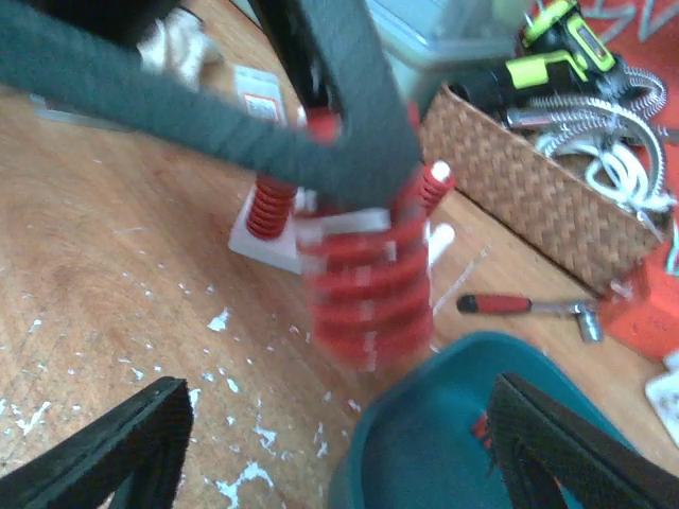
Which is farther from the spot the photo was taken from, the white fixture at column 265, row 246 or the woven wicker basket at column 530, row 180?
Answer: The woven wicker basket, by depth.
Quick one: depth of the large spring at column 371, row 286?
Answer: Somewhere near 7.5 cm.
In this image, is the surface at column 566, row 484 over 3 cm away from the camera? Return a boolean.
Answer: True
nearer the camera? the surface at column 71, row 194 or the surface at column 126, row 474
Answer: I'd say the surface at column 126, row 474.
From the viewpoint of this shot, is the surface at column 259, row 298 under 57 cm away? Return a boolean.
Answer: True
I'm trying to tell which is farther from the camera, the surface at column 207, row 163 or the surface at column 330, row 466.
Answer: It would be the surface at column 207, row 163.
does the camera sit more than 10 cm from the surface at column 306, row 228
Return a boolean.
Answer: False
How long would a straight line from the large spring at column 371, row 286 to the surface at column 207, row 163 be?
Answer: Straight line: 31.4 cm.
